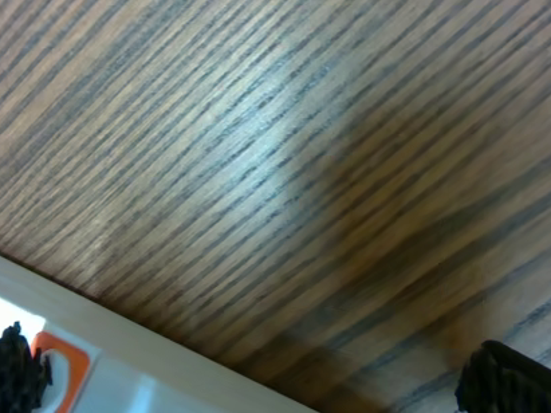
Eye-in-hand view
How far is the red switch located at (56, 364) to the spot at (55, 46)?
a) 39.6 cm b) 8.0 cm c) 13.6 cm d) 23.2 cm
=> b)
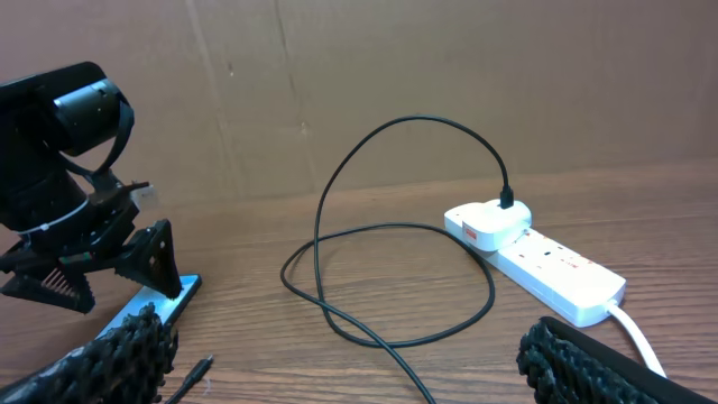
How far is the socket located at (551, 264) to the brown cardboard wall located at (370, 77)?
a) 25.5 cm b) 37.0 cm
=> b)
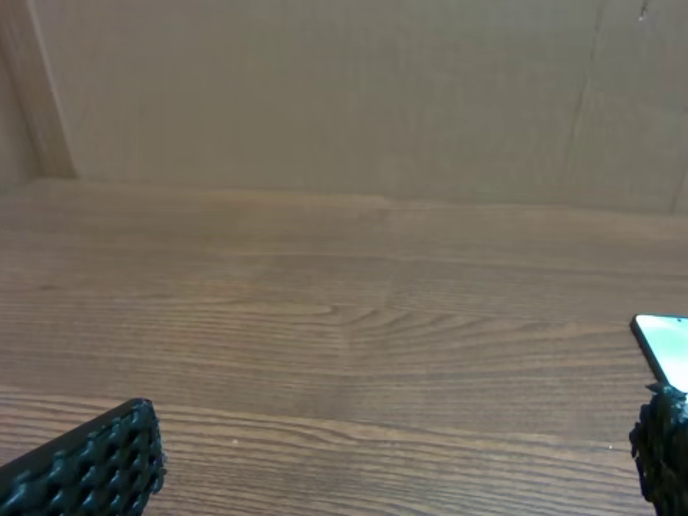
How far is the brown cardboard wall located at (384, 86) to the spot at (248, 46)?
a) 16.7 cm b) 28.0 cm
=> a)
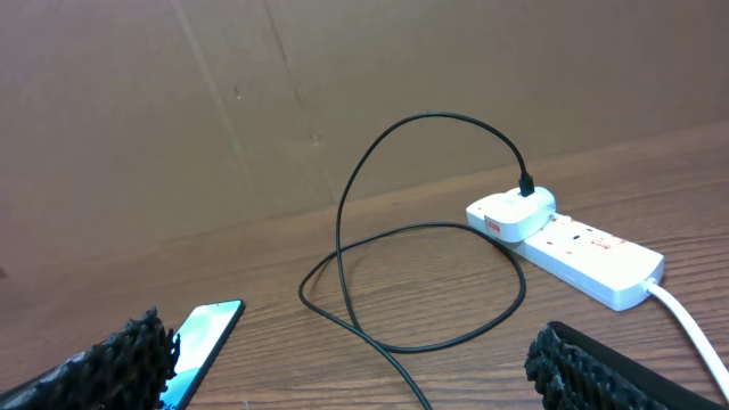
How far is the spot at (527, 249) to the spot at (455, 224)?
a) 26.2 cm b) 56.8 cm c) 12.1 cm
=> c)
